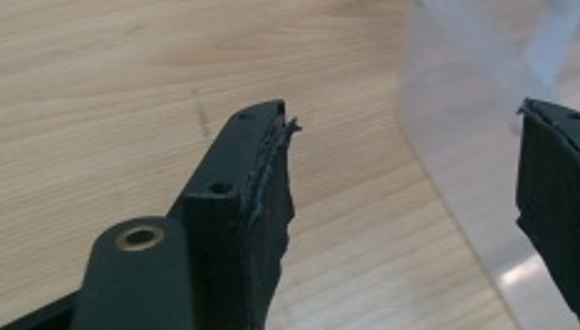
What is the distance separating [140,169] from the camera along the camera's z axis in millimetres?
251

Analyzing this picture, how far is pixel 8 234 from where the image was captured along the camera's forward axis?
240 mm

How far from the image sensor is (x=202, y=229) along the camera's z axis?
77 millimetres

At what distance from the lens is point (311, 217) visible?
0.761 feet

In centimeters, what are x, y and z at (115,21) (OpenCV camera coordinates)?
(-9.5, -7.9, 30.0)

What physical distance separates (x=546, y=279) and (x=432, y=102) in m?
0.08

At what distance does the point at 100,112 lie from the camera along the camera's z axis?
0.27m

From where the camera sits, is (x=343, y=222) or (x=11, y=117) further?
(x=11, y=117)

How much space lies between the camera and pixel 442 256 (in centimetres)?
21.8

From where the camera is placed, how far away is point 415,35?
0.21 m

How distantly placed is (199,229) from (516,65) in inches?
4.07

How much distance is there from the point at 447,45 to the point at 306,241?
0.10m

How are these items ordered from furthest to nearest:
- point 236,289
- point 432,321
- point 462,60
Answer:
point 432,321 → point 462,60 → point 236,289

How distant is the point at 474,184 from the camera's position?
231 millimetres

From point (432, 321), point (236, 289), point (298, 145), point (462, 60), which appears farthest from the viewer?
point (298, 145)

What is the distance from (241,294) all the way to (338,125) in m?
0.18

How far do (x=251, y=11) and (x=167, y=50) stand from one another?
51 millimetres

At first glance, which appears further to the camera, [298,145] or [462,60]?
[298,145]

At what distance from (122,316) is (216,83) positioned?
22.1 centimetres

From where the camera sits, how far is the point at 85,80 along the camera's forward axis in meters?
0.28

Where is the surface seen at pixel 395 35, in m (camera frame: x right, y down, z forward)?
(0.057, -0.070, 0.282)

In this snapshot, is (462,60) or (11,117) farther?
(11,117)

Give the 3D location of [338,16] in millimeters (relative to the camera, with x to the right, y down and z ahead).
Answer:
(27, -83, 293)
